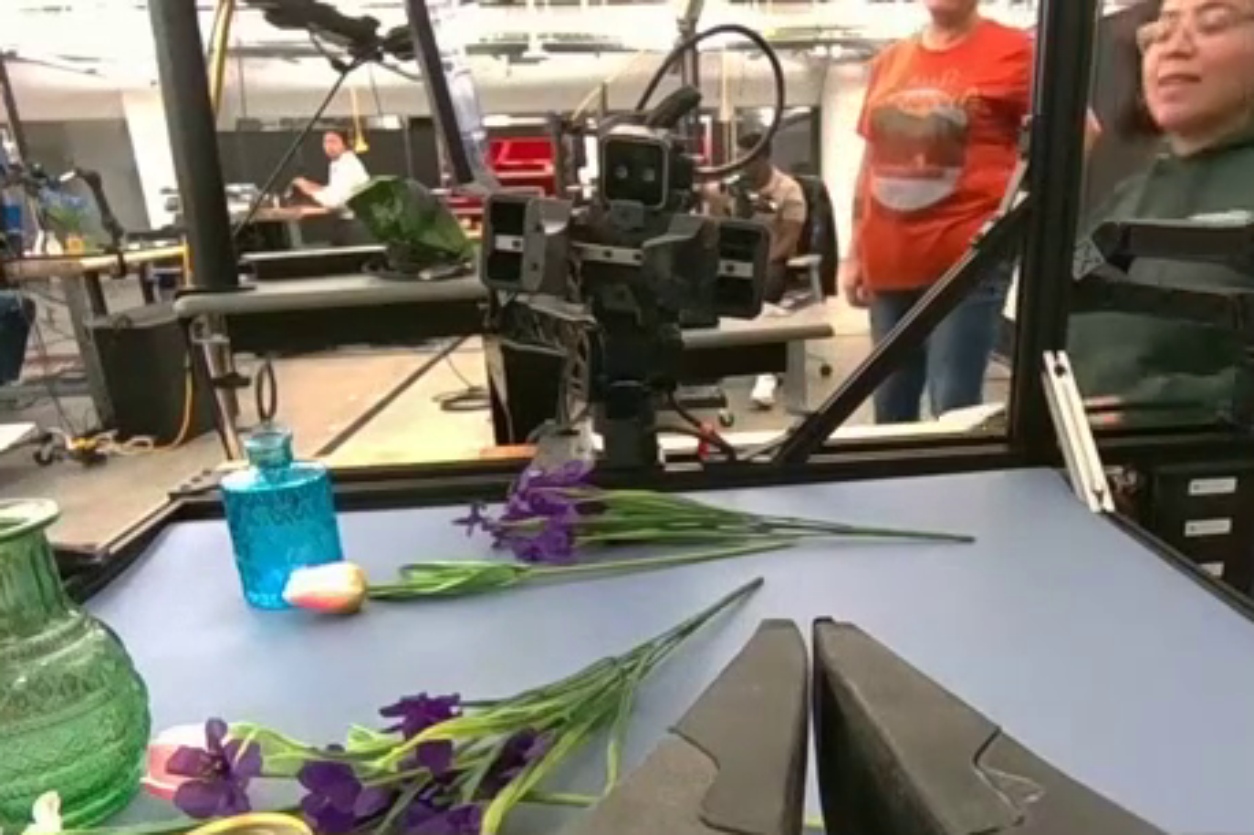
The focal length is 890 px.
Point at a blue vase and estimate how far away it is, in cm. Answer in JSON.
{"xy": [277, 491], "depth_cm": 55.5}
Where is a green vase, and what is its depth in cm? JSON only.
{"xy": [36, 696], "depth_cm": 35.0}
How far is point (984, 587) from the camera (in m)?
0.564
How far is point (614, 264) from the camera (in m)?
0.596
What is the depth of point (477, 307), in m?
1.096
